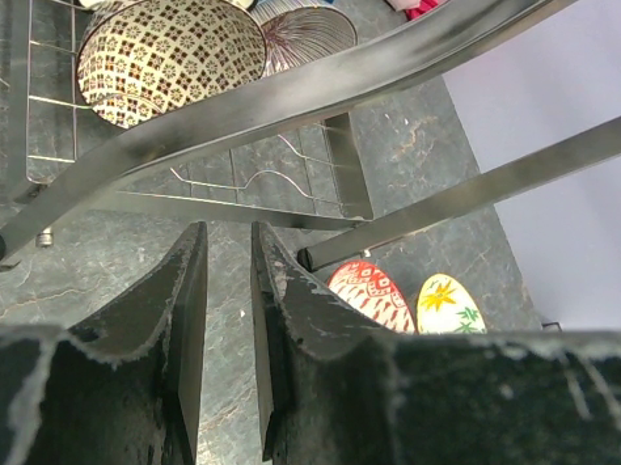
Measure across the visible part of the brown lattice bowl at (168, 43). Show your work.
Real span ≈ 10.7 cm
Opposite edges: (77, 73), (244, 10)
Span in pixels = √((244 − 77)² + (73 − 10)²) = 178 px
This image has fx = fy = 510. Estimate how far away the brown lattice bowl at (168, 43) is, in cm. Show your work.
Distance = focal length × real span / span in pixels = 510 × 10.7 / 178 = 30.7 cm
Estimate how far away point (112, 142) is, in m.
0.203
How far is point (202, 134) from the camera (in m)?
0.185
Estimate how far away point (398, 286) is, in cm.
53.8
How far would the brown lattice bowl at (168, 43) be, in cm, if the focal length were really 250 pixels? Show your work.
Distance = focal length × real span / span in pixels = 250 × 10.7 / 178 = 15.0 cm
